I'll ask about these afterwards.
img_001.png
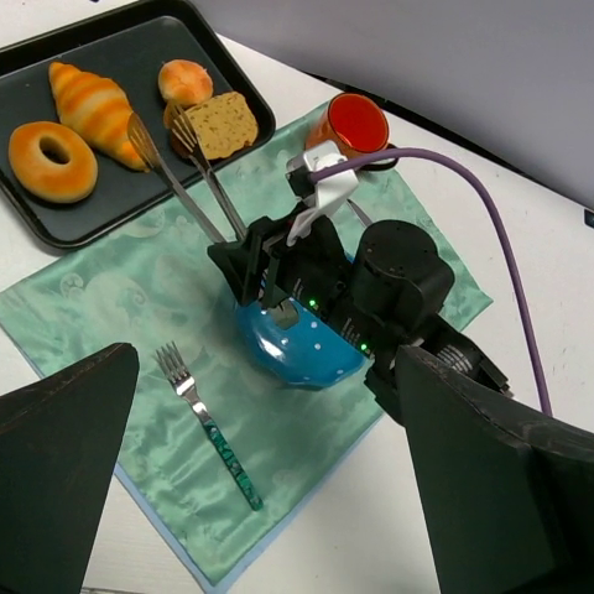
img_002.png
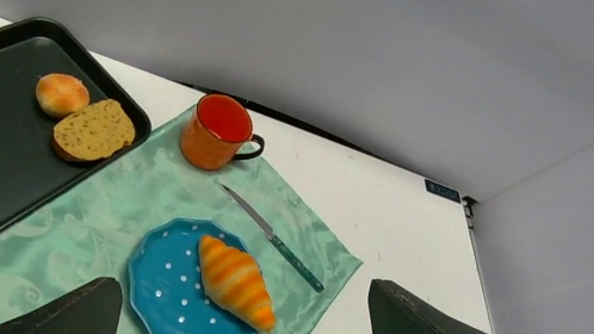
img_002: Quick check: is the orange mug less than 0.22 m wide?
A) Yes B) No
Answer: A
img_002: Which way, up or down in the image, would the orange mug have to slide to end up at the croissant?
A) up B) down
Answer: B
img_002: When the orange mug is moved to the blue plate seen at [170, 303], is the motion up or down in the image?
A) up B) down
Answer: B
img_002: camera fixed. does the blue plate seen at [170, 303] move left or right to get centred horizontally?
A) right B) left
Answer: A
